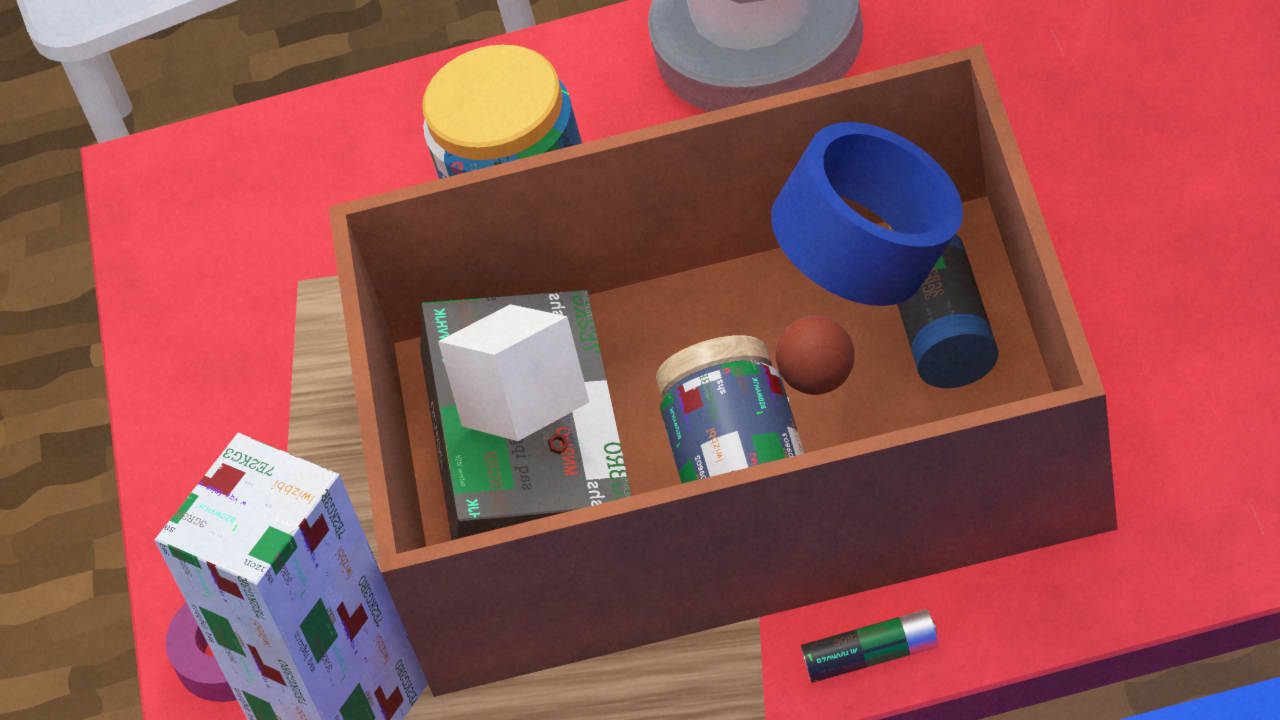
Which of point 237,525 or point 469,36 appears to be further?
point 469,36

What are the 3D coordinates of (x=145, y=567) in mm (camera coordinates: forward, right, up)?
(1726, -282, -118)

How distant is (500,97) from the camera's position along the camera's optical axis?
1755 millimetres

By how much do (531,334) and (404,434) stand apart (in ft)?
0.474

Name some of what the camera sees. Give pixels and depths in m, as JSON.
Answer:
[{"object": "ball", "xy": [815, 355], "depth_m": 1.615}]

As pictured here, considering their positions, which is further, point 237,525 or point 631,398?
point 631,398

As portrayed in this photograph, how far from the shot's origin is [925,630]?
5.204ft

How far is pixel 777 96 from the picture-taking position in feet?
5.587

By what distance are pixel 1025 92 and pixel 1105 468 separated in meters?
0.335

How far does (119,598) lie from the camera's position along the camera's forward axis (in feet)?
9.121

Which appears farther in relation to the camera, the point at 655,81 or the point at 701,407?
the point at 655,81

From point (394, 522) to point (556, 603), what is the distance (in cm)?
9.6

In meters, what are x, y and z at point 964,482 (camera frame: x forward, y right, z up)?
(1.571, 0.169, -0.064)

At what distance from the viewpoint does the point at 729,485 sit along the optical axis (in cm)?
154.0

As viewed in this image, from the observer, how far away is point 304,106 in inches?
76.21

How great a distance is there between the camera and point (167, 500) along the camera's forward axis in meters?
1.754

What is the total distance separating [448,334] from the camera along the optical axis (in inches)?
67.32

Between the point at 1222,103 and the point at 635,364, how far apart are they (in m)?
0.386
